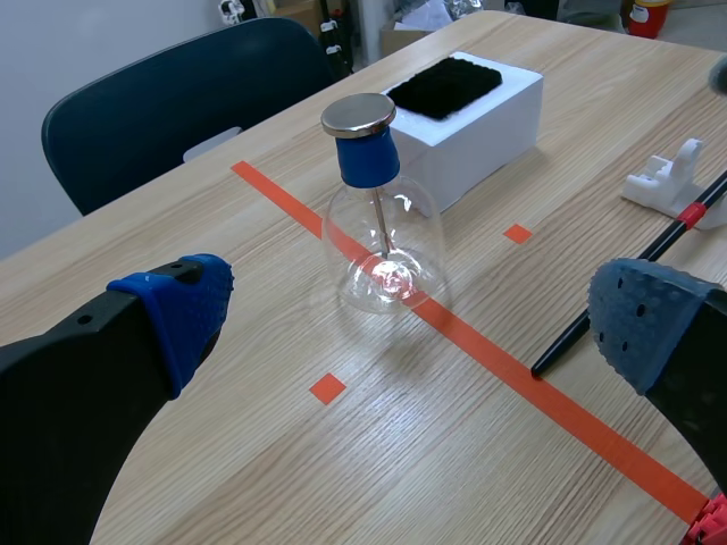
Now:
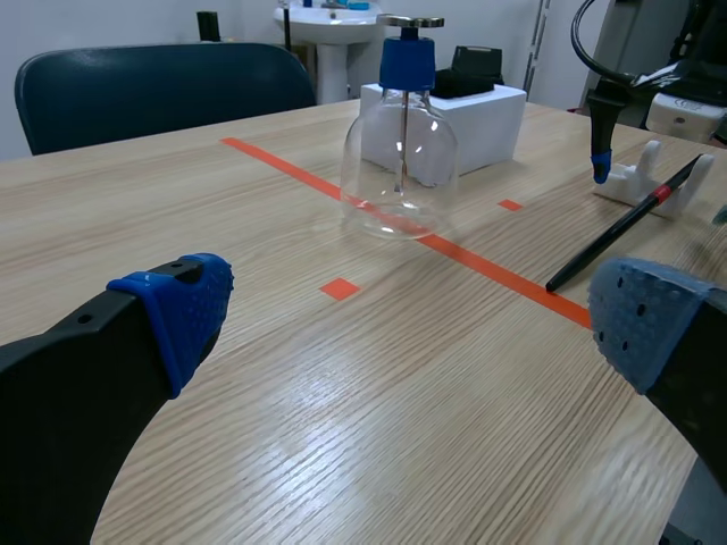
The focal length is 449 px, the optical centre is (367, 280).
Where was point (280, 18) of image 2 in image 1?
out of view
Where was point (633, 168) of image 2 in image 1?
[668, 169]
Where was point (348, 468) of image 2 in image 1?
out of view
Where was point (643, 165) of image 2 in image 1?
[678, 169]
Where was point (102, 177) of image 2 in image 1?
[127, 247]
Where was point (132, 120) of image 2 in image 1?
[151, 148]
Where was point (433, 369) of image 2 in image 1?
[401, 493]
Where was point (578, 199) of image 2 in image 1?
[601, 210]
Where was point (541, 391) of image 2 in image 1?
[498, 518]
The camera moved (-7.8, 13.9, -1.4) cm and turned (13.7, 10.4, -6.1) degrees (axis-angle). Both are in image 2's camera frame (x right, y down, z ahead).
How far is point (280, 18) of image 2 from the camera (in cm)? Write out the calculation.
Match in image 1: out of view, so can't triangulate
Depth ~ 209.8 cm
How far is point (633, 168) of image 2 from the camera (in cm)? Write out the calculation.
Match in image 1: (668, 169)
Lens distortion: small
With the camera's turn undone = (668, 169) rotated by (-13.7, -10.4, 6.1) degrees = (560, 308)
Parallax in y = 308 - 168 = 140 px
Pixels from centre = 308 - 280 = 28 px
Depth = (focal length * move down - pixels from centre * move ahead) / parallax = (449 * 13.9 - 28 * (-1.4)) / 140 = (6241.1 - (-39.2)) / 140 = 6280.3 / 140 = 44.9 cm
